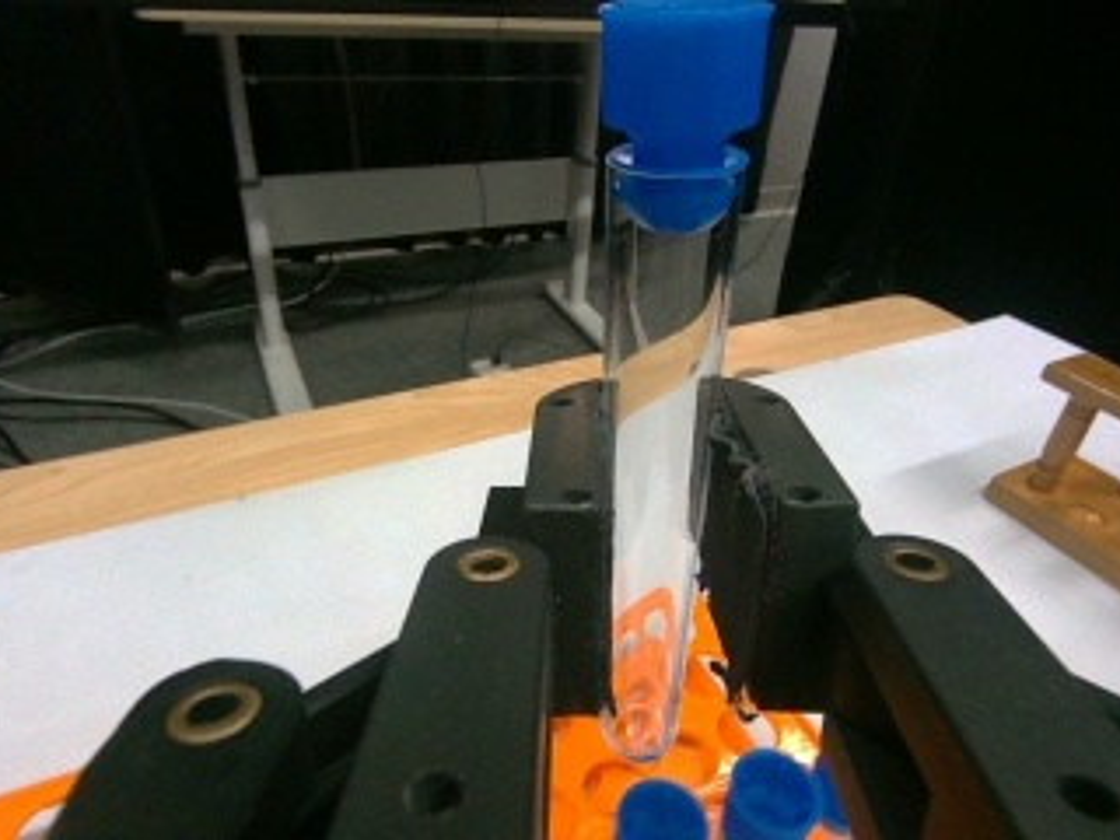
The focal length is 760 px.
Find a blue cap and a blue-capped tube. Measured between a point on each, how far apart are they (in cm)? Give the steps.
Blue cap: pixel (768, 789), depth: about 13.6 cm
Blue-capped tube: pixel (680, 47), depth: about 5.7 cm
Offset across the image: about 9.8 cm
Depth offset = 13.6 - 5.7 = 7.9 cm
Total distance = sqrt(offset across the image^2 + depth offset^2) = sqrt(9.8^2 + 7.9^2) = 12.6 cm
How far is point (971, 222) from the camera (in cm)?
123.7
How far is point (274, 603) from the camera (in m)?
0.316
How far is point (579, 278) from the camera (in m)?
1.925
